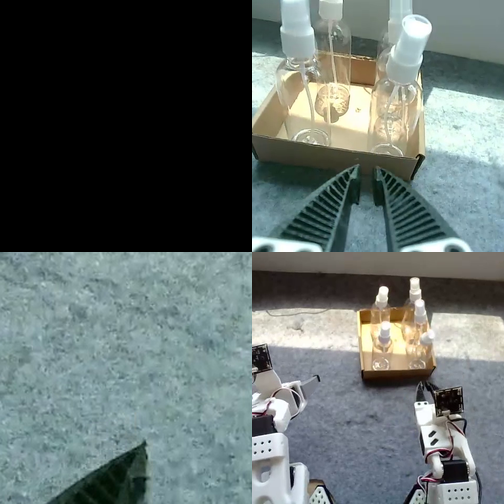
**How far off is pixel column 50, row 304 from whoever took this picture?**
The camera is 214 mm from pixel column 50, row 304.

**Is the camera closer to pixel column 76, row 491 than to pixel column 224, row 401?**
Yes.

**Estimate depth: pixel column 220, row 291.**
212 mm, roughly.

